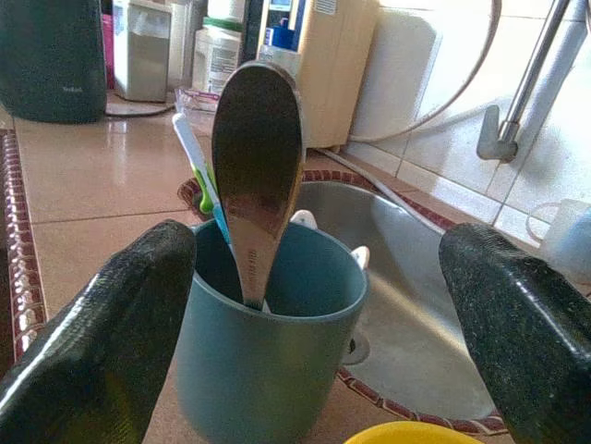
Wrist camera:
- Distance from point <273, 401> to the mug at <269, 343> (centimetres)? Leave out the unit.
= 3.5
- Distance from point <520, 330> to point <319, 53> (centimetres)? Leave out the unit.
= 59.1
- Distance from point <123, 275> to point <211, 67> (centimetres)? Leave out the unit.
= 82.0
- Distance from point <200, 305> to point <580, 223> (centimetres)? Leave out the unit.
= 44.6
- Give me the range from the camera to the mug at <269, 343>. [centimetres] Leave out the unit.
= 13.8
